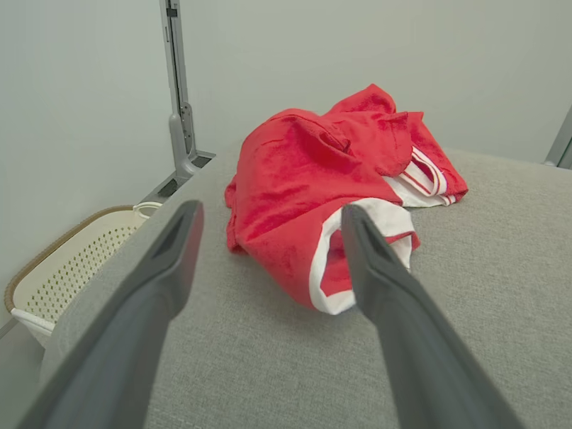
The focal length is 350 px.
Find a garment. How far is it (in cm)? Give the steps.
Position in the image: (357, 154)
Endpoints: (257, 127), (413, 249)
Size in pixels = sqrt((413 - 257)^2 + (249 - 127)^2) = 198 px
True size: about 17.0 cm
Distance from the camera = focal length * true size / size in pixels = 350 * 17.0 / 198 = 30.1 cm
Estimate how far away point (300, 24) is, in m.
0.832
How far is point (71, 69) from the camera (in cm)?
62.7
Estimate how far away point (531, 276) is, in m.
0.295
